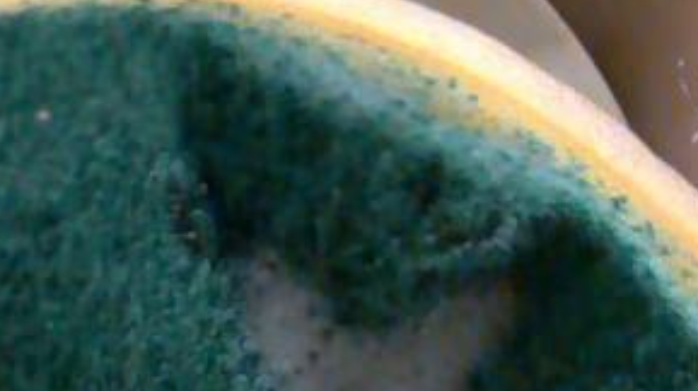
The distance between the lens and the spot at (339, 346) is 8.2cm.
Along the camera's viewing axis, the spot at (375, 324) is 8.3cm out.
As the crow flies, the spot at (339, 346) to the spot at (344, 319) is 0.3cm.
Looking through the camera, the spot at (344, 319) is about 8.4cm away.
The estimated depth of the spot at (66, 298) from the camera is 7.9cm.
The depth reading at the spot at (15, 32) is 8.1cm.
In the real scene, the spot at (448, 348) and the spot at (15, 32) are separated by 5.7cm, point to point.
